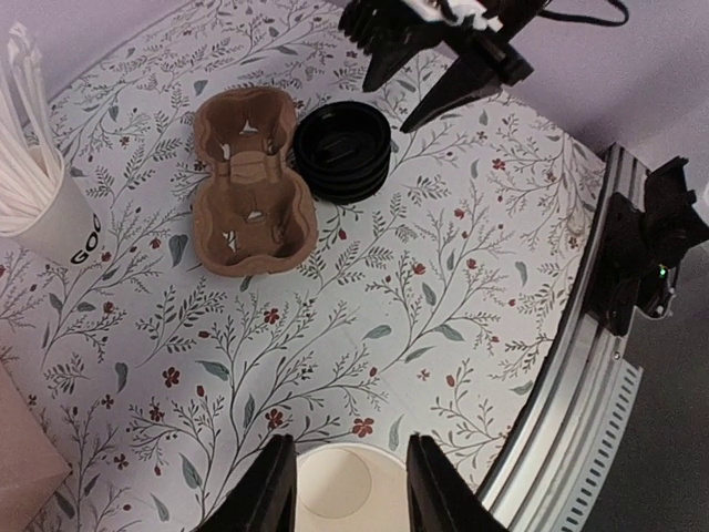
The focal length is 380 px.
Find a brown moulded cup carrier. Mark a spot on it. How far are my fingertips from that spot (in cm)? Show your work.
Where the fingertips would meet: at (352, 451), depth ≈ 9.4 cm
Brown moulded cup carrier: at (255, 211), depth ≈ 35.4 cm
Forward = object depth − fingertip depth = 35.4 − 9.4 = 26.0 cm
Right of the fingertips ≈ -9.3 cm
Down from the fingertips ≈ -9.9 cm
Distance = √(forward² + right² + down²) = √(26.0² + (-9.3)² + (-9.9)²) = 29.3 cm
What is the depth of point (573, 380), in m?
0.325
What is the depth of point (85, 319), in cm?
29.5
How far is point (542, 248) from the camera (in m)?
0.381
